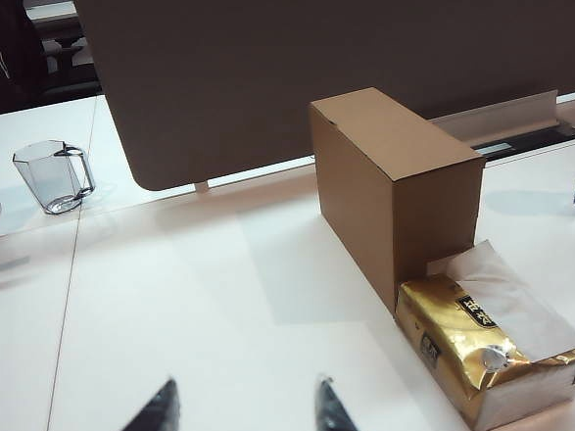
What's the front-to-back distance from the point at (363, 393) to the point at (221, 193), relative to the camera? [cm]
34.7 cm
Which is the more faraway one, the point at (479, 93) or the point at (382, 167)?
The point at (479, 93)
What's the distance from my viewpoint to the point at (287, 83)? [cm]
69.6 cm
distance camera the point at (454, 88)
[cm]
78.7 cm
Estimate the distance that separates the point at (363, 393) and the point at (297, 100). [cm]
46.8 cm
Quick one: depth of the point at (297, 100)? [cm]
71.5 cm
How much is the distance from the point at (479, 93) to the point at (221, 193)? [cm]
49.8 cm
